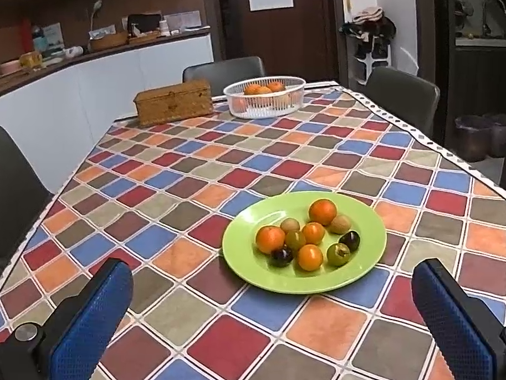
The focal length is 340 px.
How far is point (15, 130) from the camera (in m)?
1.14
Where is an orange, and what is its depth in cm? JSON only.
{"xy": [308, 256], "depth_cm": 39.5}
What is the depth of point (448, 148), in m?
2.14
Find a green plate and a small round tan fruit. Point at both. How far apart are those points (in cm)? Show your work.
Green plate: at (249, 263), depth ≈ 41.5 cm
Small round tan fruit: at (338, 226), depth ≈ 45.9 cm
Offset across the image ≈ 12.6 cm
Depth offset = 45.9 - 41.5 = 4.4 cm
Distance = √(offset across the image² + depth offset²) = √(12.6² + 4.4²) = 13.3 cm
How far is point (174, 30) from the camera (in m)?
2.08
